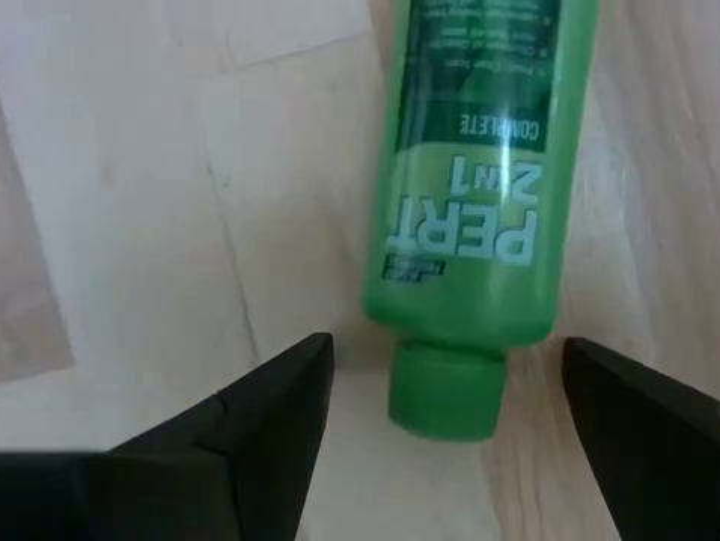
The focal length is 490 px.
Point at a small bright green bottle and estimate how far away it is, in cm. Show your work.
Pixel: (470, 195)
Opposite edges: (377, 203), (565, 224)
Apparent size = √((565 - 377)² + (224 - 203)²) = 189 px
Actual size ≈ 3.4 cm
Distance from the camera = focal length · actual size / apparent size = 490 · 3.4 / 189 = 8.8 cm
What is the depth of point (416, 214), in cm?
8.5
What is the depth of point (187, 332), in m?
0.114
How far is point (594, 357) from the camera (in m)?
0.093
